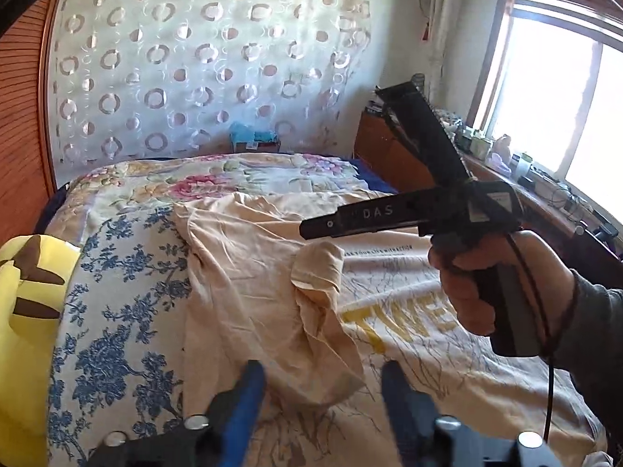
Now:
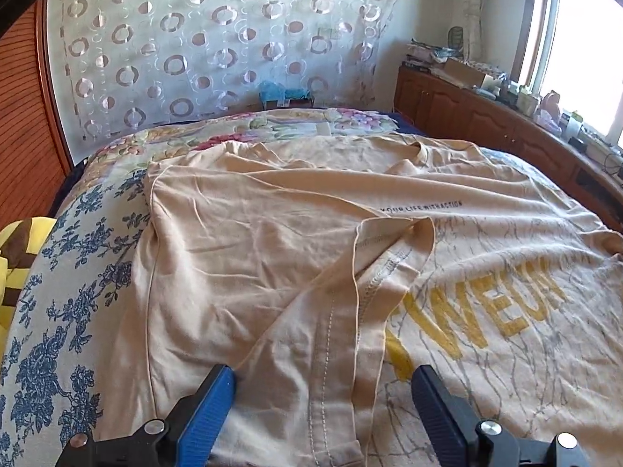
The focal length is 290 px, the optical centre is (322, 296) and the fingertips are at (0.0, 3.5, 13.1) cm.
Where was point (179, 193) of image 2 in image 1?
[210, 234]
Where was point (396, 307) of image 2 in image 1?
[369, 312]
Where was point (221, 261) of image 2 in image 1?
[247, 287]
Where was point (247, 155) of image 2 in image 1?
[253, 205]
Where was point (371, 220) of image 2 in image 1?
[350, 260]
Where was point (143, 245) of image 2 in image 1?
[194, 269]
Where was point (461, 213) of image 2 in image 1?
[411, 254]
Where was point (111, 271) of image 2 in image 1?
[162, 286]
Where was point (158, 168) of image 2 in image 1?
[186, 211]
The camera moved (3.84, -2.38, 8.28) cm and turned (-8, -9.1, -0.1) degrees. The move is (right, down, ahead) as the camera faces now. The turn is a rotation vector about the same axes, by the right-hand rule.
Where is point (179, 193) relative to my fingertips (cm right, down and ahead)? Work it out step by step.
Same point in image 1: (210, 234)
Lens distortion: too large to triangulate
Estimated depth ~ 18.0 cm
Right of the camera ~ -10.2 cm
Down from the camera ~ -7.4 cm
From the fingertips = (right, down, depth) - fingertips = (-10.2, -7.4, 18.0) - (0.0, 3.5, 13.1) = (-10.2, -10.9, 4.9) cm
Would closing now pinch that exact spot? no
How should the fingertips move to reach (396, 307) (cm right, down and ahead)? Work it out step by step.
Same point in image 1: (369, 312)
Lens distortion: small
Corrected for the turn = (369, 312) rotated by (8, 9.1, 0.1) degrees = (418, 271)
Shift in y = 271 - 307 = -36 px
Pixels from centre = 271 - 296 = -25 px
Depth = (focal length * move down - pixels from centre * move ahead) / shift = (290 * (-2.38) - (-25) * 8.28) / (-36) = (-690.2 - (-207)) / (-36) = -483.2 / (-36) = 13.4 cm
Right of the camera = (x - centre x) * depth / focal length = (396 - 322) * 13.4 / 290 = 3.4 cm
Down from the camera = (y - centre y) * depth / focal length = (307 - 296) * 13.4 / 290 = 0.5 cm
From the fingertips = (right, down, depth) - fingertips = (3.4, 0.5, 13.4) - (0.0, 3.5, 13.1) = (3.4, -3.0, 0.3) cm
Would closing now pinch that exact spot? no
